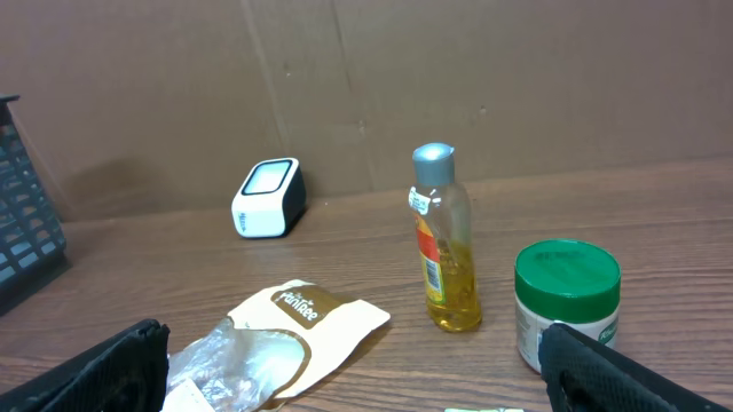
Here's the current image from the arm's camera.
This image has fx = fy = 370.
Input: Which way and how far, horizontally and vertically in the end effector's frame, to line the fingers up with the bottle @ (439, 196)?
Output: Right: 5.7 cm / down: 4.2 cm.
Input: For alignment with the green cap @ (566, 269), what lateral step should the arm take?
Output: Right: 13.8 cm.
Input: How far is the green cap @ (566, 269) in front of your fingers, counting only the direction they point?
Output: 14.1 cm.
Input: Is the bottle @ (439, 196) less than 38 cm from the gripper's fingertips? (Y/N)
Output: Y.
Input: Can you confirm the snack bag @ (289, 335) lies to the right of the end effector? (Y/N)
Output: N.
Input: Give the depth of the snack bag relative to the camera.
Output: 34.3 cm.
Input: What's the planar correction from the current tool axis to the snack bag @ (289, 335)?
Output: Left: 7.0 cm / down: 18.2 cm.
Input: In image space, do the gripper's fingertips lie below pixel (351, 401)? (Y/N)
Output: N.
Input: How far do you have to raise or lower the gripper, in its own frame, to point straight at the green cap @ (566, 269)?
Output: Down: 7.4 cm.
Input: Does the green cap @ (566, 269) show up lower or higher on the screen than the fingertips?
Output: Higher.
